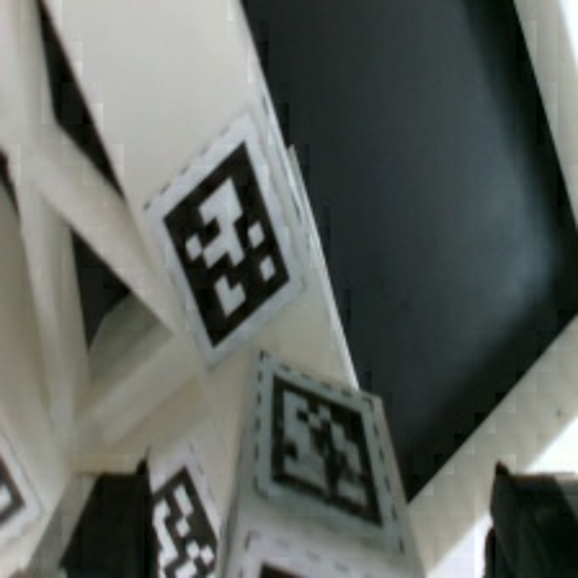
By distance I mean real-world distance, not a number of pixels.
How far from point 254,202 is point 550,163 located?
0.572 feet

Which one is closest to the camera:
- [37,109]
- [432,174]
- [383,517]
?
[383,517]

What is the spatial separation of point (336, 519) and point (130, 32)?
0.063 meters

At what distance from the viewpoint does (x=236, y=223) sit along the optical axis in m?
0.087

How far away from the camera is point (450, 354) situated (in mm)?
216

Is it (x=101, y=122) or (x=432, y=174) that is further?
(x=432, y=174)

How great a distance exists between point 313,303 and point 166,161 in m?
0.036

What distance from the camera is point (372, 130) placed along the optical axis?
0.186m

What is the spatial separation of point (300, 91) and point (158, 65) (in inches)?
4.25

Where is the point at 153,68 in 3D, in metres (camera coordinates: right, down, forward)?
(-0.027, -0.024, 0.079)

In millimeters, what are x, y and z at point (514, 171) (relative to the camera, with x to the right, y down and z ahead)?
(106, -30, 197)

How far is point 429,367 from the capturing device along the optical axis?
21.6cm

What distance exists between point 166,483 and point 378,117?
13.0 cm

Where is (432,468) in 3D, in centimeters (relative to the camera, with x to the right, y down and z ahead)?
(7.9, 5.8, 23.1)

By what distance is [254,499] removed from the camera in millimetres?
62

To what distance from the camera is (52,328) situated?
3.88 inches

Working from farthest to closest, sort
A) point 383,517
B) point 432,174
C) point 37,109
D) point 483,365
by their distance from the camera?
point 483,365 → point 432,174 → point 37,109 → point 383,517

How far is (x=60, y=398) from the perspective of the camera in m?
0.103

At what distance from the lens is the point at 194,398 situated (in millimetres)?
100

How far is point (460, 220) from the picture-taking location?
0.200m

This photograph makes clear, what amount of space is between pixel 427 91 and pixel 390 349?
7.4 centimetres

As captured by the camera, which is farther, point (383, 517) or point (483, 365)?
point (483, 365)

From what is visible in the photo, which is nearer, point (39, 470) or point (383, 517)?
point (383, 517)
